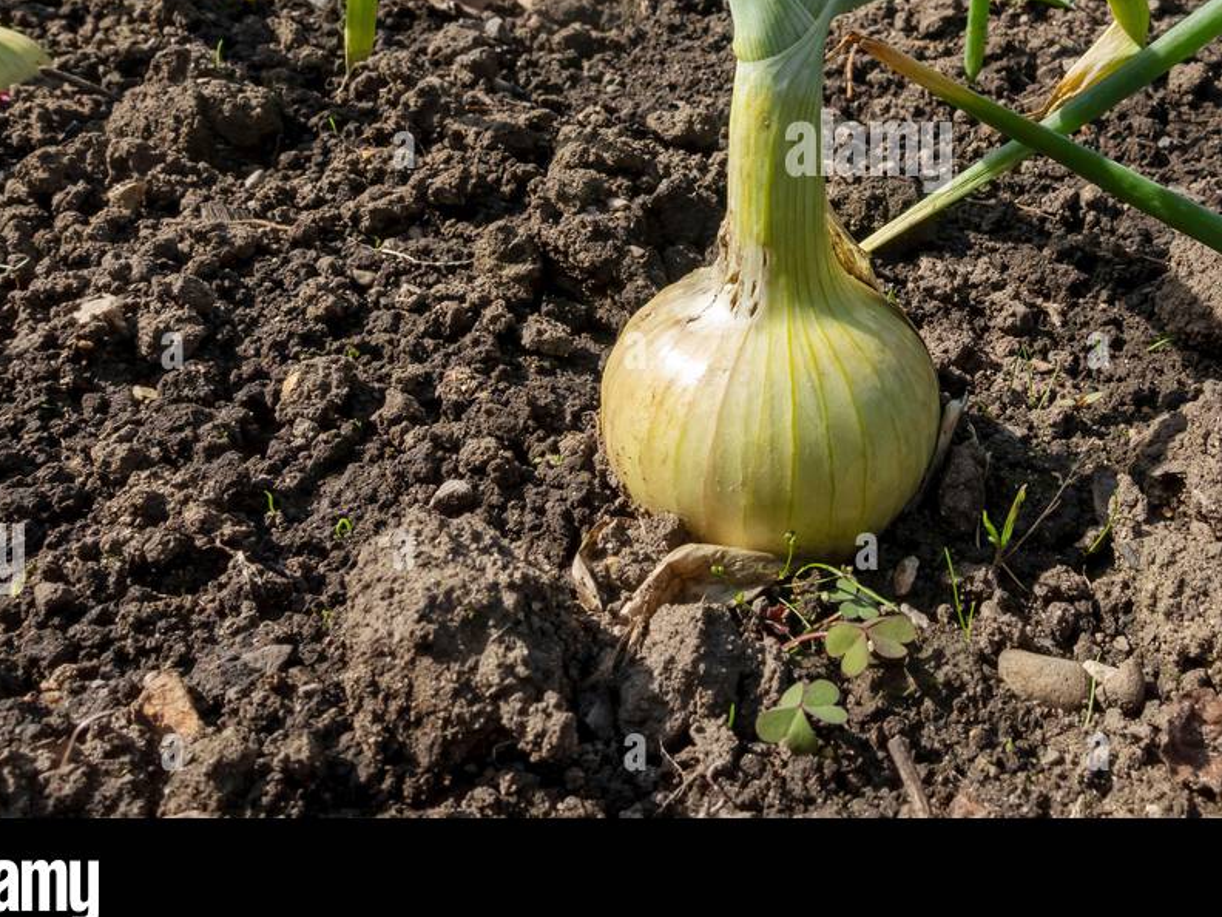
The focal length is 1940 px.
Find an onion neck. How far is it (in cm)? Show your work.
Pixel: (776, 181)
Edges: (770, 300), (787, 47)
Size in pixels = sqrt((787 - 770)^2 + (300 - 47)^2) = 254 px
Actual size ≈ 6.4 cm
Depth = focal length * actual size / size in pixels = 1940 * 6.4 / 254 = 48.9 cm
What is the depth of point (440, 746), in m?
0.465
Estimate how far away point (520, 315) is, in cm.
60.9
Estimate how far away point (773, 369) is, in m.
0.488
